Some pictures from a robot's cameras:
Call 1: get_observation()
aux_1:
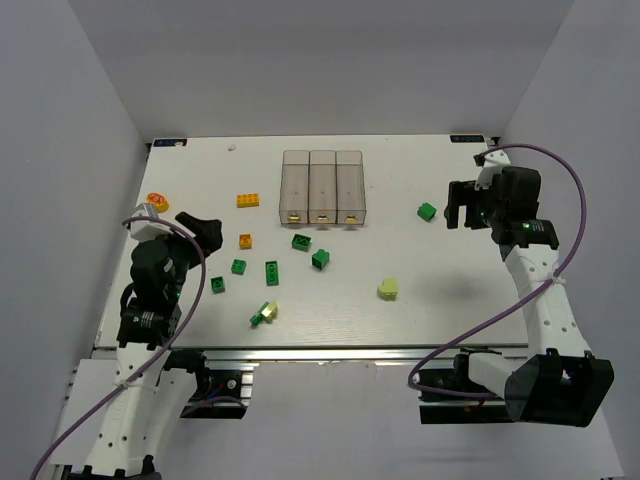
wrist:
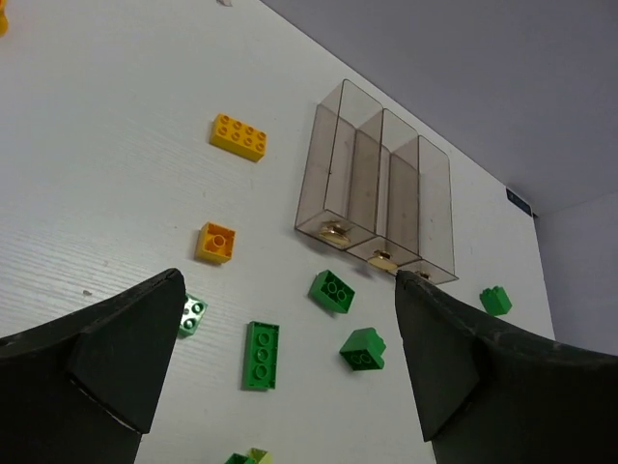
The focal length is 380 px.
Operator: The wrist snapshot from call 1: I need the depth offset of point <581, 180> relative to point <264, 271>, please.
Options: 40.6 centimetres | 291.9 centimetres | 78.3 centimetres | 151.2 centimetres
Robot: 40.6 centimetres
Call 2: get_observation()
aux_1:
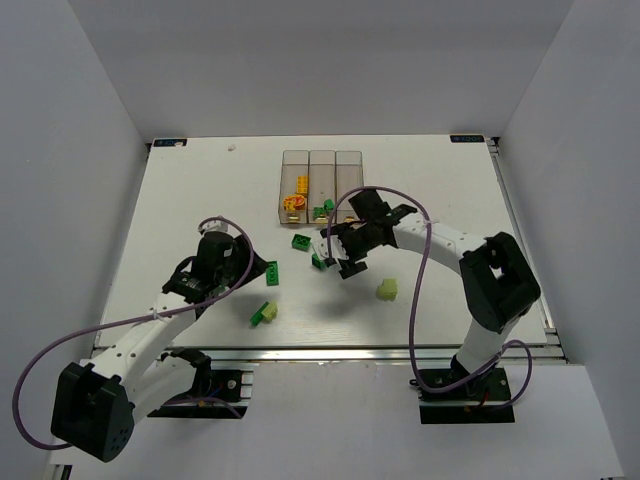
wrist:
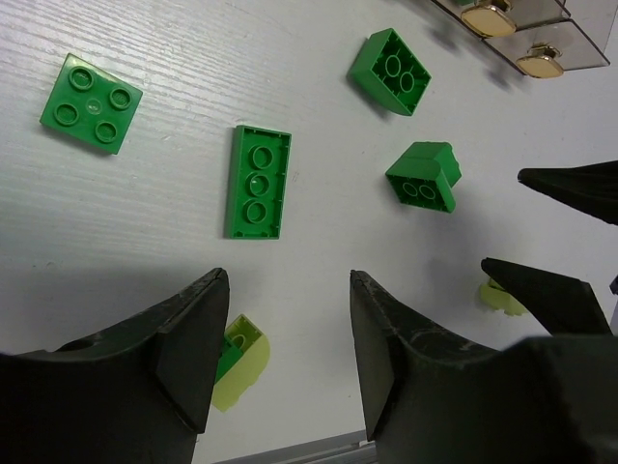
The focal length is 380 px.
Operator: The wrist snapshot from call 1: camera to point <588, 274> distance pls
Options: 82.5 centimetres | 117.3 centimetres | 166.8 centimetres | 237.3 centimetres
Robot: 82.5 centimetres
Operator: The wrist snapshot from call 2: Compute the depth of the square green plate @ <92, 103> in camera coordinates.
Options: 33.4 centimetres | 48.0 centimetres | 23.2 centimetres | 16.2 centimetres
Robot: 16.2 centimetres
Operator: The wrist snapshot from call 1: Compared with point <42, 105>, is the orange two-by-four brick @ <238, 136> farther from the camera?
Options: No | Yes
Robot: Yes
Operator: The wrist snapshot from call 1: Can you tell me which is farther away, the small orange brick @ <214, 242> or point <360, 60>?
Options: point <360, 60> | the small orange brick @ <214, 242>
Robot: point <360, 60>
